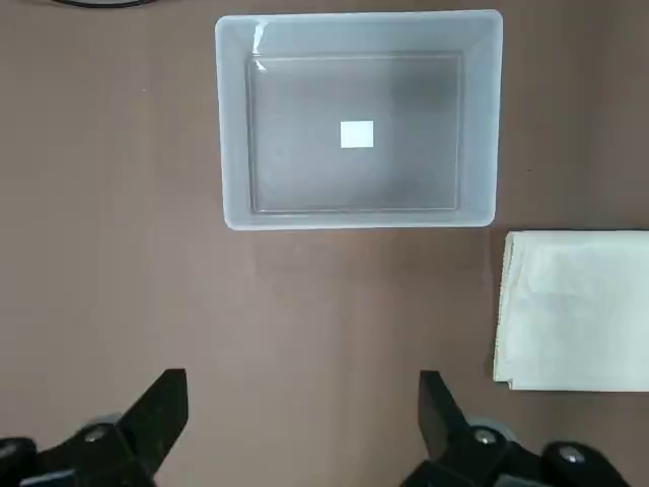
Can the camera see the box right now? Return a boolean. true
